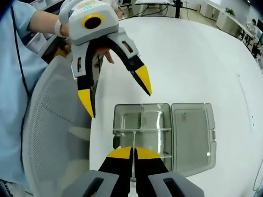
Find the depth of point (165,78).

27.3 centimeters

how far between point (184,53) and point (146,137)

32.4 centimeters

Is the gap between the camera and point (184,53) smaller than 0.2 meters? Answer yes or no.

no

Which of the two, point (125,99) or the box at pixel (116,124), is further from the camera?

point (125,99)

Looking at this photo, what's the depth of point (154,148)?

20.2 centimeters

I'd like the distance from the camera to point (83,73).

13.9 centimeters

